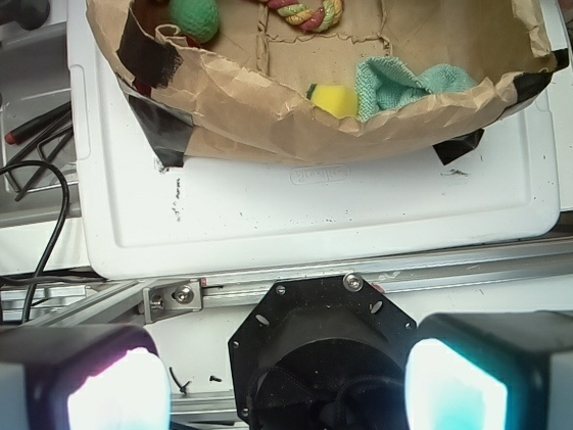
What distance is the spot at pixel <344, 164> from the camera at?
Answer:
Approx. 29.6 cm.
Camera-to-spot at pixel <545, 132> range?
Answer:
Approx. 30.1 cm.
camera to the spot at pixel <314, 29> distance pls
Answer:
Approx. 28.5 cm.
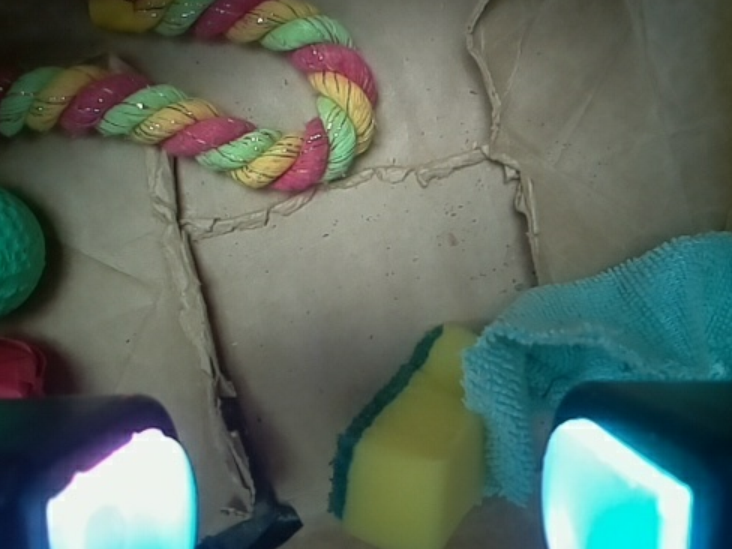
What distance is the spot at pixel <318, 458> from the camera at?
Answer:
Approx. 16.0 cm.
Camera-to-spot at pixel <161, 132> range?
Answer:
Approx. 13.4 cm.
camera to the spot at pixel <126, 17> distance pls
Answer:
Approx. 13.4 cm.
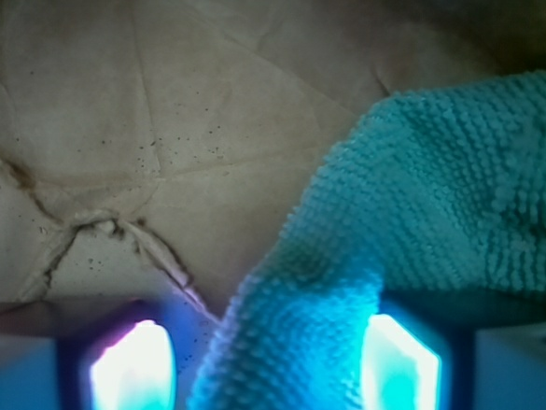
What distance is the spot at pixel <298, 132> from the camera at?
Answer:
Approx. 8.1 cm.
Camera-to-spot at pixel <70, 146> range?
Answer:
Approx. 6.8 cm.
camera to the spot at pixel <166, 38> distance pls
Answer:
Approx. 7.5 cm.
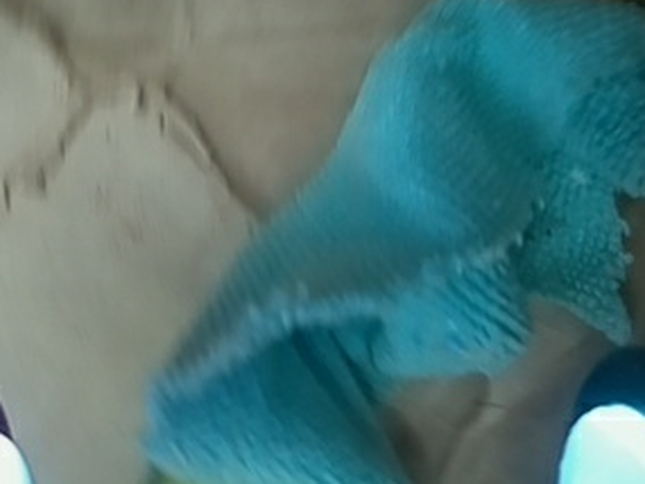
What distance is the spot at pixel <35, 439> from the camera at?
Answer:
Approx. 15.5 cm.
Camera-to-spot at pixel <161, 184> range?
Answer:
Approx. 15.2 cm.
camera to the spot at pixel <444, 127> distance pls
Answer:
Approx. 14.3 cm.
